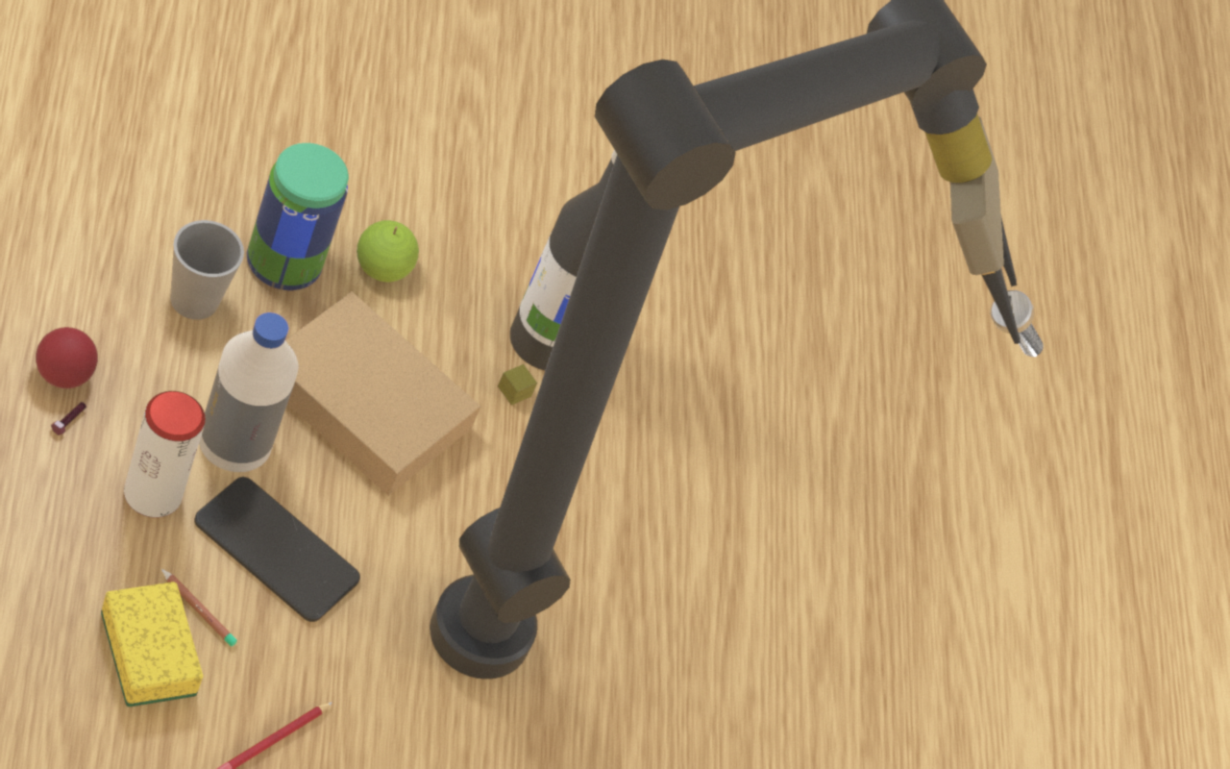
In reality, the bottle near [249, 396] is 0.07 metres wide.
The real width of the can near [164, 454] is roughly 0.05 metres.
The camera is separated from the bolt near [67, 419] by 2.65 metres.
